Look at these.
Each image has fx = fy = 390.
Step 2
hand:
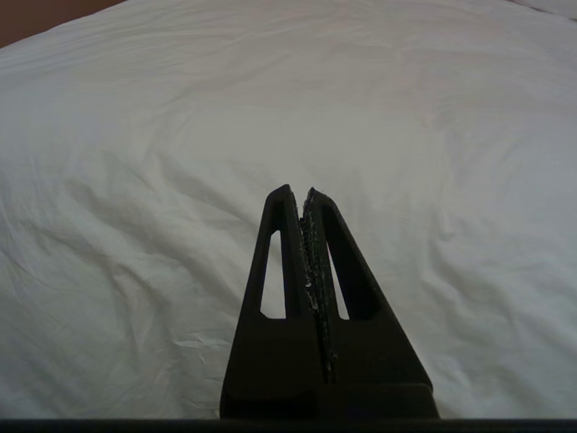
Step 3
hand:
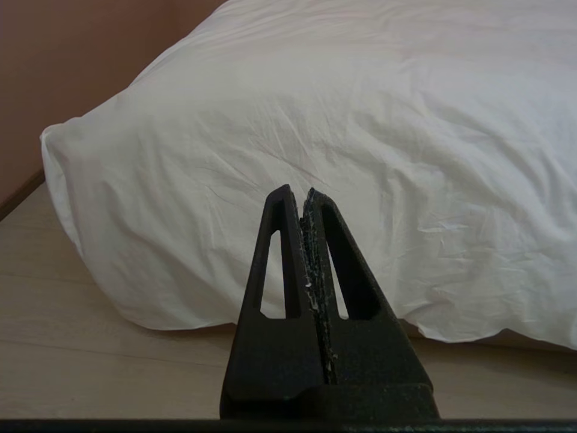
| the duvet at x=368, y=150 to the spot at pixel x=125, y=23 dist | 183.5 centimeters |
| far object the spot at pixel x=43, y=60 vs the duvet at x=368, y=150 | the spot at pixel x=43, y=60 |
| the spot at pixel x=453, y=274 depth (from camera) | 61.1 centimeters |
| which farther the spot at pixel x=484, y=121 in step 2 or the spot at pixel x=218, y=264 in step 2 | the spot at pixel x=484, y=121 in step 2 |
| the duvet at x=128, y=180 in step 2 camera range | 38.6 centimeters |
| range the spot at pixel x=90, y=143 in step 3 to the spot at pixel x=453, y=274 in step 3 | 62.1 centimeters |
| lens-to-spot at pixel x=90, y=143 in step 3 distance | 62.9 centimeters |
